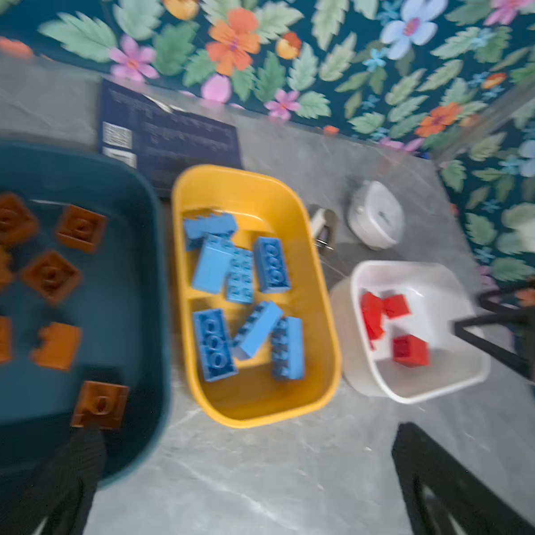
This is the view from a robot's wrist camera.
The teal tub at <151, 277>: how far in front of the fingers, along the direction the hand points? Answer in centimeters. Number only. 17.8
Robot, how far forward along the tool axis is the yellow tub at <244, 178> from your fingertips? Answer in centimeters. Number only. 28.7
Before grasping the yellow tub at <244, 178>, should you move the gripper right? No.
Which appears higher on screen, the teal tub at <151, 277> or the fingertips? The teal tub at <151, 277>.
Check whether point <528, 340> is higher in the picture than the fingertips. Yes.
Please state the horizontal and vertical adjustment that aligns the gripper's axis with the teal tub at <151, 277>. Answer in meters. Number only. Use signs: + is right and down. (-0.097, 0.043)
